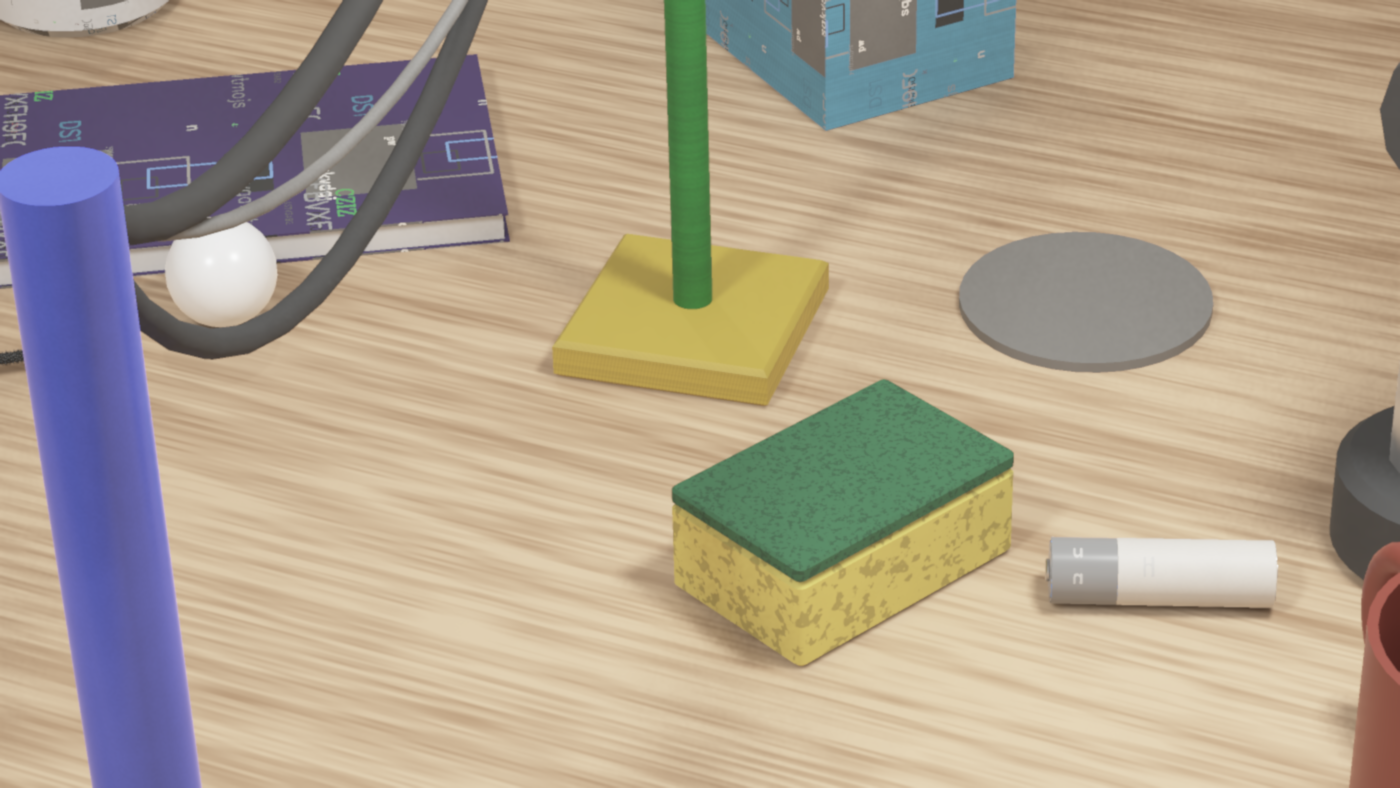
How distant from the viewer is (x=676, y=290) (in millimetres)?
1164

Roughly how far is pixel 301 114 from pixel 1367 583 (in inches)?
14.06

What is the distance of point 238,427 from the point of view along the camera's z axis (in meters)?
1.135

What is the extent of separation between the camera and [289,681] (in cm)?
101.6

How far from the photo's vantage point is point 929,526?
1028 mm

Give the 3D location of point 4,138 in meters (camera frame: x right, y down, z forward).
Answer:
(-0.272, -0.100, 1.289)

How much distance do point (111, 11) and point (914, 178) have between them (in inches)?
13.98

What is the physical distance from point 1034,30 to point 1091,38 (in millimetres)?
24

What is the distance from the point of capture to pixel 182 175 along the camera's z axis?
126.0 cm

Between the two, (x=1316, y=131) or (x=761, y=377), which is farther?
(x=1316, y=131)

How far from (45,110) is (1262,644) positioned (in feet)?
1.816

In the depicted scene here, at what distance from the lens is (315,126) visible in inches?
50.83

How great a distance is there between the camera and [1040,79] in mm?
1337

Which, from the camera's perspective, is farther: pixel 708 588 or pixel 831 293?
pixel 831 293

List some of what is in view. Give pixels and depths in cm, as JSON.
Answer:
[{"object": "battery", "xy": [1161, 572], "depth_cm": 102.5}, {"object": "ball", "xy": [222, 276], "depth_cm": 116.5}]

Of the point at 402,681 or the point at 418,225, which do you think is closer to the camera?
the point at 402,681

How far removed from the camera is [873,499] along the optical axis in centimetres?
102.3

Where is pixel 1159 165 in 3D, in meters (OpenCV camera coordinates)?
(0.178, -0.088, 1.276)
